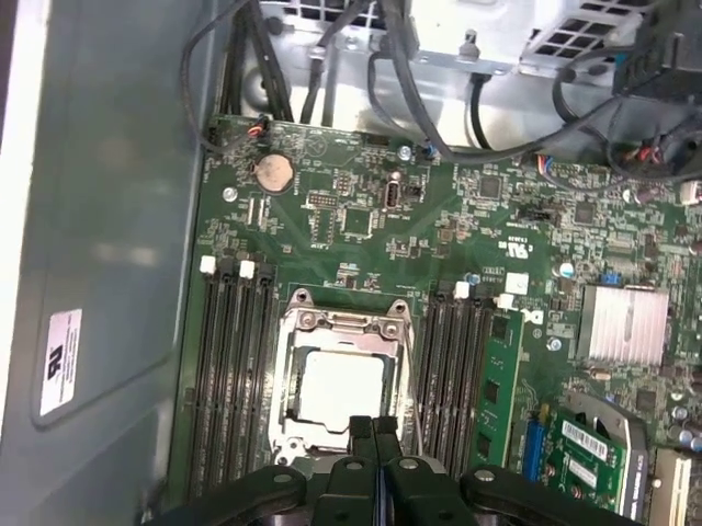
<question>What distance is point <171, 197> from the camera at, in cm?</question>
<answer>21 cm</answer>
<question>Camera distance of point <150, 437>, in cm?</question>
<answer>22 cm</answer>
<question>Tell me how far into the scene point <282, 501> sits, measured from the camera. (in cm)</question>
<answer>10 cm</answer>
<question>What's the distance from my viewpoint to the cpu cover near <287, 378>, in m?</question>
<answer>0.24 m</answer>
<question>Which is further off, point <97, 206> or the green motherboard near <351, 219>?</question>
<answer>the green motherboard near <351, 219></answer>
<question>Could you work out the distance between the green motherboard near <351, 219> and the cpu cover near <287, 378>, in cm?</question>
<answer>9 cm</answer>
